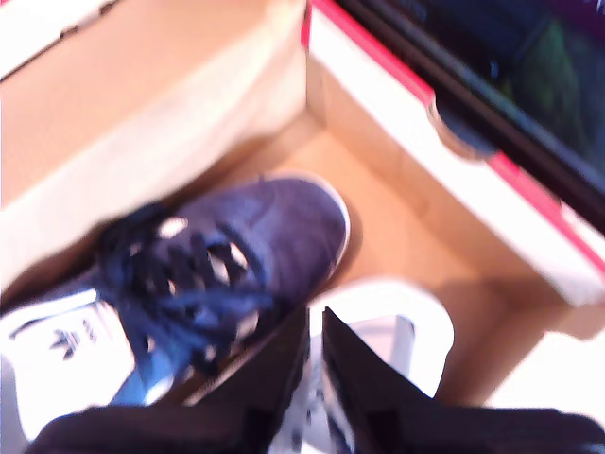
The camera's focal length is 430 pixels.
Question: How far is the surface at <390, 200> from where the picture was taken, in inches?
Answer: 12.1 in.

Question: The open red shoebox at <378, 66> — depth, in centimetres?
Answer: 21.5 cm.

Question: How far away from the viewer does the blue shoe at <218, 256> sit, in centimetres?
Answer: 24.8 cm.

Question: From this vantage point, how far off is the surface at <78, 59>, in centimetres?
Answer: 27.1 cm.

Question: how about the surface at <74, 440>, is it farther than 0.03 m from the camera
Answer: Yes.

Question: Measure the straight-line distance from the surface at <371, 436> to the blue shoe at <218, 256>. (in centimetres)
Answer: 18.9 cm.

